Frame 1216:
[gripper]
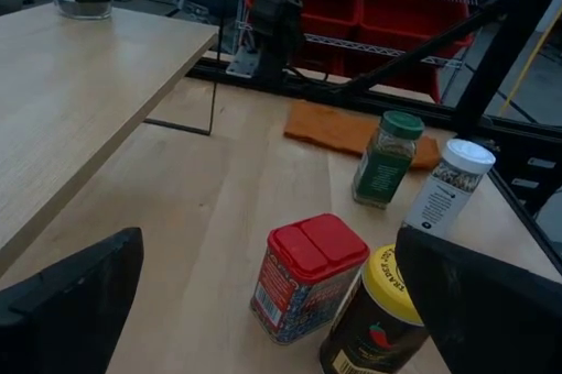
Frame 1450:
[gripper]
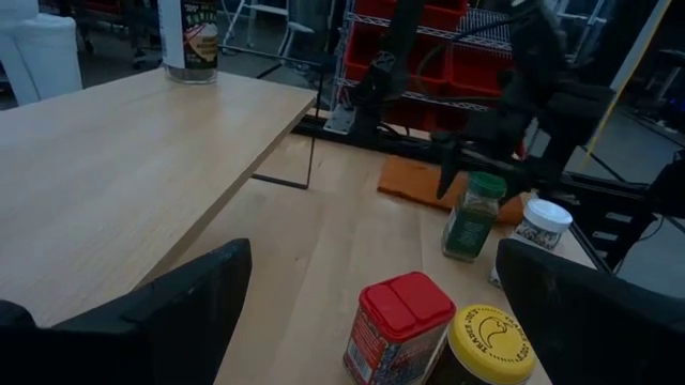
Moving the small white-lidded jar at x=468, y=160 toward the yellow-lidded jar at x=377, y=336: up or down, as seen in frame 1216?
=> down
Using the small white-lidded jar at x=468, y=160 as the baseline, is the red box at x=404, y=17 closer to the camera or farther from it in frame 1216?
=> farther
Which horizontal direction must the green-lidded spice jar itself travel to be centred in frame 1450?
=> left
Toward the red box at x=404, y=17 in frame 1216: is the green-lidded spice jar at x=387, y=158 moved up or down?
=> up
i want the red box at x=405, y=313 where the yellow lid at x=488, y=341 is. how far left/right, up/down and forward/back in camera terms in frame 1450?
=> right: 0.04 m, down: 0.00 m and back: 0.04 m
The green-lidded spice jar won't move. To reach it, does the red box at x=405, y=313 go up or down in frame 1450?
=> up
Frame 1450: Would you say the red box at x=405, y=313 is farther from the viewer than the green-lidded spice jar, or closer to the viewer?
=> closer
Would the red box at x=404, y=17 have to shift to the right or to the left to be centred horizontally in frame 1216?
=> left
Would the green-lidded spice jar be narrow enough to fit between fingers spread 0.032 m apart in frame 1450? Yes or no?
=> no
